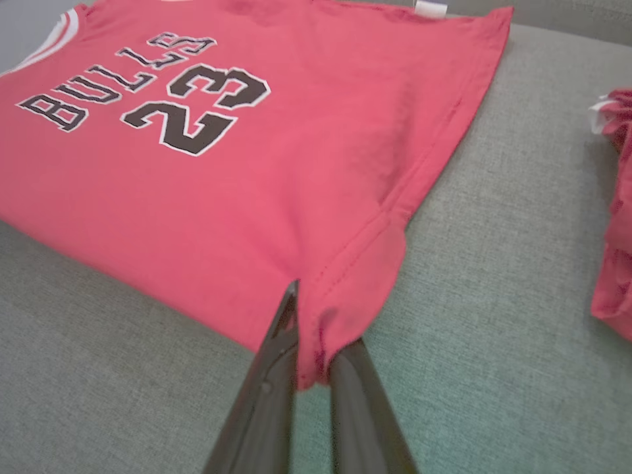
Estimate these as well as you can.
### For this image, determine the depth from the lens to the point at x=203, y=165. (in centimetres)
roughly 19.7 centimetres

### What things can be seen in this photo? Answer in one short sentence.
A red jersey with printing on it, the gripper jaws holding it, and another bundle of red fabric on a grey-green surface.

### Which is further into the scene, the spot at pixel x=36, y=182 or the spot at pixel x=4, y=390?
the spot at pixel x=36, y=182

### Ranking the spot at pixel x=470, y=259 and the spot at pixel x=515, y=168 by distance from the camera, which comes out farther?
the spot at pixel x=515, y=168

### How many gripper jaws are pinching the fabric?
Two jaws

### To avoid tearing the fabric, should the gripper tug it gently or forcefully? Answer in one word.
Gently

